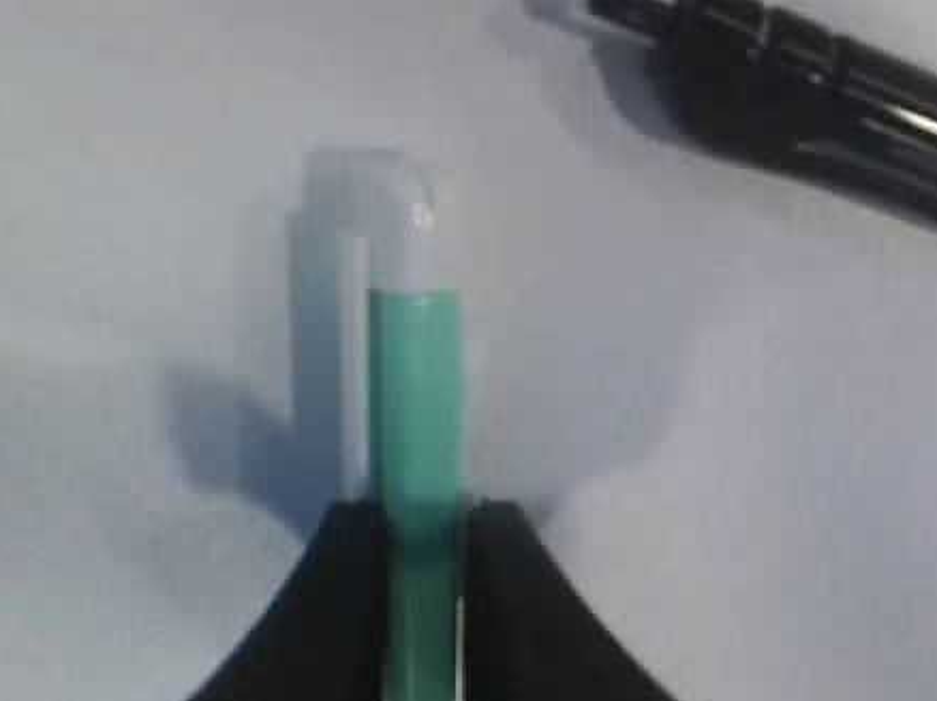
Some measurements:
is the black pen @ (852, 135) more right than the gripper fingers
Yes.
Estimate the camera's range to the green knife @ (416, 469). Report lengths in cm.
11.7cm.
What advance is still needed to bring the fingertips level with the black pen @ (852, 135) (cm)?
1.0cm.
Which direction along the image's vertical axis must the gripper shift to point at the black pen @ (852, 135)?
Up.
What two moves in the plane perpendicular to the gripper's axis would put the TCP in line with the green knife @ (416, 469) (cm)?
Left 0.1cm; up 1.4cm.
